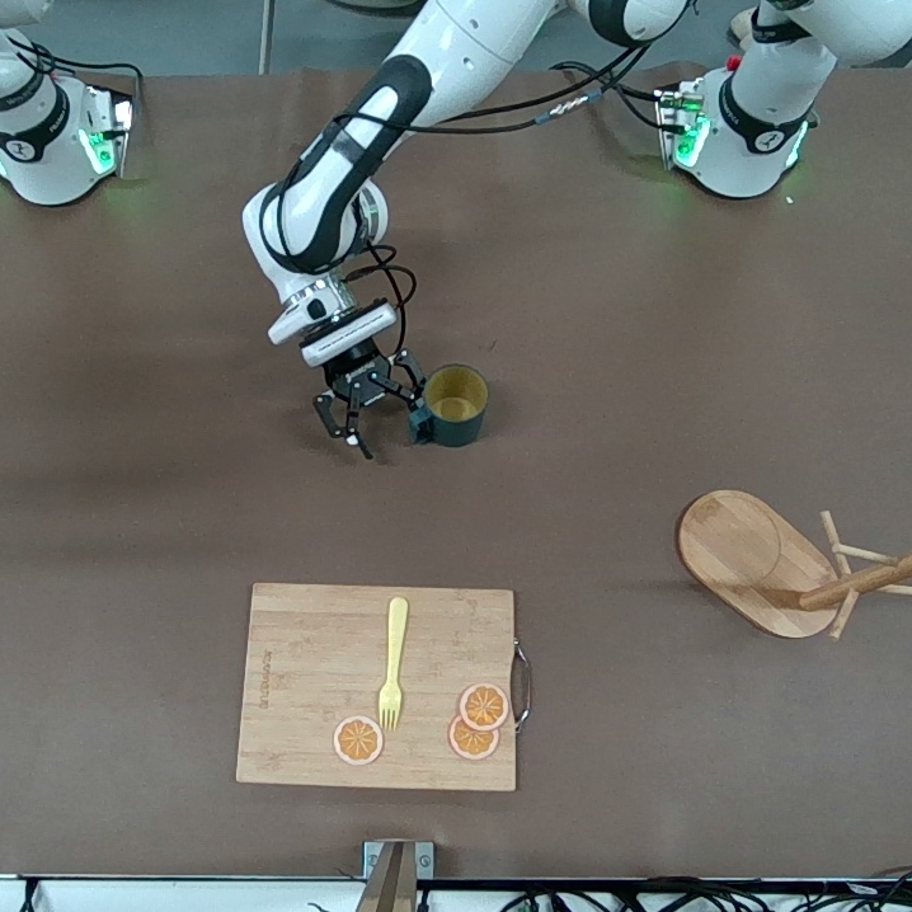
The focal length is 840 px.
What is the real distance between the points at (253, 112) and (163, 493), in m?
0.651
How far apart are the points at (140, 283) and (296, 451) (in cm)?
35.9
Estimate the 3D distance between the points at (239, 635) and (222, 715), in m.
0.097
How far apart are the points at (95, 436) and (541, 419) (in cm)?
61.8
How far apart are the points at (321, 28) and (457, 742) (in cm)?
220.7
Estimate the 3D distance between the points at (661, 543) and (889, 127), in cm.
79.9
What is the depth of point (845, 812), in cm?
97.3
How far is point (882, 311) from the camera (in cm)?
121.0
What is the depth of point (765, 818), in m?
0.972
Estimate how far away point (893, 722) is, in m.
1.008
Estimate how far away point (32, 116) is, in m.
1.158
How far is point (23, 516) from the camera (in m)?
1.120
